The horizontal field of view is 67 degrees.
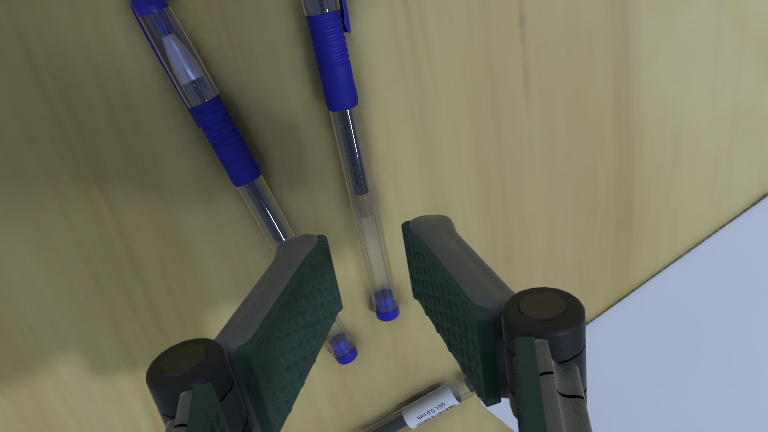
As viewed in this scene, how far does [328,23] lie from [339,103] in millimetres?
25

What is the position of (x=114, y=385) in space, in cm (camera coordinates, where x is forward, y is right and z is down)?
(24.8, -11.5, 7.2)

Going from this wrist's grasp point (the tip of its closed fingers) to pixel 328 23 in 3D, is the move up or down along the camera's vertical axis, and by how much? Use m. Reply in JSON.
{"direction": "up", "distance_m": 0.076}

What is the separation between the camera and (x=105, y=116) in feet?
0.65

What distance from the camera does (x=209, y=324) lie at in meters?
0.24

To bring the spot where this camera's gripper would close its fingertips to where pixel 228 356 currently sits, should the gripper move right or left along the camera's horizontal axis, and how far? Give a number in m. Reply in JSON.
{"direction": "left", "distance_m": 0.029}

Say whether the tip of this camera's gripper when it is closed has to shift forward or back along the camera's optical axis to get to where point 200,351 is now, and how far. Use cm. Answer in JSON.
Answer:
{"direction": "back", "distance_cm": 3.9}

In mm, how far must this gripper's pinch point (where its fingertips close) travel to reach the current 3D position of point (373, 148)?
63

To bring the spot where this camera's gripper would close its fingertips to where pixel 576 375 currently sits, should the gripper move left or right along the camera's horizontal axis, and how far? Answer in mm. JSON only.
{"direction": "right", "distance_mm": 39}

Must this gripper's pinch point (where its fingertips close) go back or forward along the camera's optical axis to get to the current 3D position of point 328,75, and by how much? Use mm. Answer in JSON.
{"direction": "forward", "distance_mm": 26}

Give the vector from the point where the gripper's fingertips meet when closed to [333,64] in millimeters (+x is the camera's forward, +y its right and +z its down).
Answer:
(25, -12, -65)

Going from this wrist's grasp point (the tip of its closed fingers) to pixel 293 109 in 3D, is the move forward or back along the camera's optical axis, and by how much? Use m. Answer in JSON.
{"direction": "forward", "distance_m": 0.041}

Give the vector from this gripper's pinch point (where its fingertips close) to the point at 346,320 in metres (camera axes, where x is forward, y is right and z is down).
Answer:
(0.079, -0.012, 0.025)

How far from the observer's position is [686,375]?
9.84 inches

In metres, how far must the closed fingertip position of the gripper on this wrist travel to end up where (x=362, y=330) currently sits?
0.09

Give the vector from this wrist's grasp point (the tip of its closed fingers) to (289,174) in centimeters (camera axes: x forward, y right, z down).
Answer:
(5.1, -3.0, -3.2)

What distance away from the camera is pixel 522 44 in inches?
7.52

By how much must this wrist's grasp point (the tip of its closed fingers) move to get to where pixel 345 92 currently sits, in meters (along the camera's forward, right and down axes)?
(0.029, -0.009, -0.057)
